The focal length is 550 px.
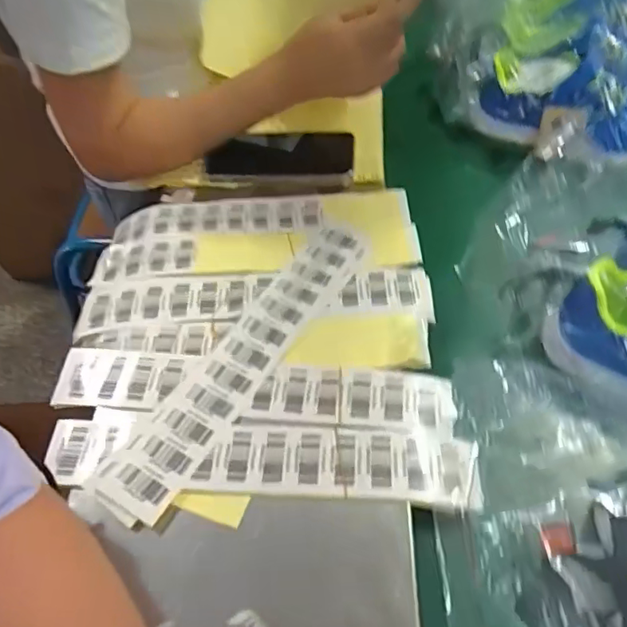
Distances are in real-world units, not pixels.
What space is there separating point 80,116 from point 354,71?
274mm

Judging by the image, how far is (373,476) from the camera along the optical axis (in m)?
0.38

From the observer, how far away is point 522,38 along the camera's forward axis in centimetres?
65.6

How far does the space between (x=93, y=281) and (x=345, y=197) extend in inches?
10.28

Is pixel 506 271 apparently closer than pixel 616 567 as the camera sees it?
No

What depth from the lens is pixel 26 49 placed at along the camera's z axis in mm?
496

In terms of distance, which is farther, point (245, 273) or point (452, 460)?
point (245, 273)

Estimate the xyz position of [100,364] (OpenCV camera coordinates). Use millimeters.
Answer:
(-179, 42, 458)

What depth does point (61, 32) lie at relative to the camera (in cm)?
43.9

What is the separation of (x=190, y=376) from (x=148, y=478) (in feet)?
0.28

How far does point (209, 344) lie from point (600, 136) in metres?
0.46

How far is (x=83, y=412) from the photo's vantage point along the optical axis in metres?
0.43

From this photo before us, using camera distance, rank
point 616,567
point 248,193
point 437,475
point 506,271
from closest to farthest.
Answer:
point 616,567, point 437,475, point 506,271, point 248,193

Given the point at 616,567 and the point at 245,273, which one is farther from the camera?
the point at 245,273

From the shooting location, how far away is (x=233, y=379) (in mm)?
436

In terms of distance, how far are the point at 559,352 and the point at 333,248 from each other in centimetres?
21.8

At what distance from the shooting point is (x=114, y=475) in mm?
388

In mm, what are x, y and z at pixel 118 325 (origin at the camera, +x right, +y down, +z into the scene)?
(-171, 10, 479)

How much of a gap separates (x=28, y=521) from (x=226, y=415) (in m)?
0.15

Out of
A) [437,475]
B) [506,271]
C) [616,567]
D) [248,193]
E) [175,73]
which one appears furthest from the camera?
[175,73]

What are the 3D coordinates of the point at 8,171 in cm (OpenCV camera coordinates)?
(-63.5, -29.5, 113.9)

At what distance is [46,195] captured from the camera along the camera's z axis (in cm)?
116.0

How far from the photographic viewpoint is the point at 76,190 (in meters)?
1.13
